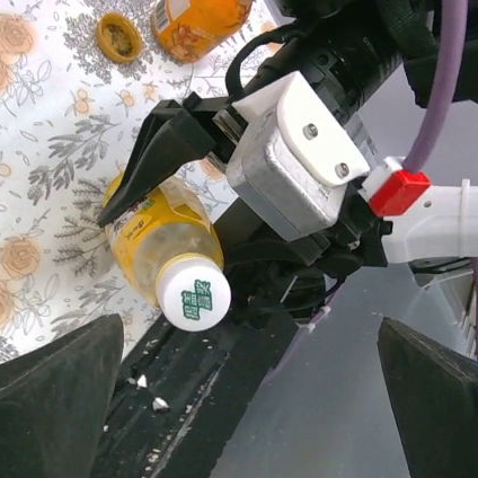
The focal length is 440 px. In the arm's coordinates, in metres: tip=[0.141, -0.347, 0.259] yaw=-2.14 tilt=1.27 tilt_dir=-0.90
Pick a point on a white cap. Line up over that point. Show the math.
White cap: pixel (193, 295)
Spot straight below the gripper: (11, 356)
Error right in the image ≈ 0.006 m
Error up in the image ≈ 0.017 m
Image right, in the arm's axes = (cos(yaw), sin(yaw)) = (cos(-2.14), sin(-2.14)) = (-0.539, -0.842)
Image up, in the arm's axes = (-sin(yaw), cos(yaw)) = (0.842, -0.539)
Move = error right × image right + error up × image up = 0.006 × (-0.539, -0.842) + 0.017 × (0.842, -0.539) = (0.011, -0.014) m
Goal = tip + move = (0.141, -0.347) + (0.011, -0.014) = (0.152, -0.361) m
Distance to move = √(0.011² + (-0.014)²) = 0.018 m
Lined up to begin with (within 0.02 m)? 0.018 < 0.02, so yes
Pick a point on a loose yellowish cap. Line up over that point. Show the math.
Loose yellowish cap: pixel (117, 35)
Spot straight below the gripper: (11, 356)
Error right in the image ≈ 0.045 m
Error up in the image ≈ 0.288 m
Image right, in the arm's axes = (cos(yaw), sin(yaw)) = (cos(-2.14), sin(-2.14)) = (-0.539, -0.842)
Image up, in the arm's axes = (-sin(yaw), cos(yaw)) = (0.842, -0.539)
Move = error right × image right + error up × image up = 0.045 × (-0.539, -0.842) + 0.288 × (0.842, -0.539) = (0.218, -0.193) m
Goal = tip + move = (0.141, -0.347) + (0.218, -0.193) = (0.359, -0.540) m
Distance to move = √(0.218² + (-0.193)²) = 0.291 m
Lined up to begin with (within 0.02 m)? 0.291 ≥ 0.02, so no
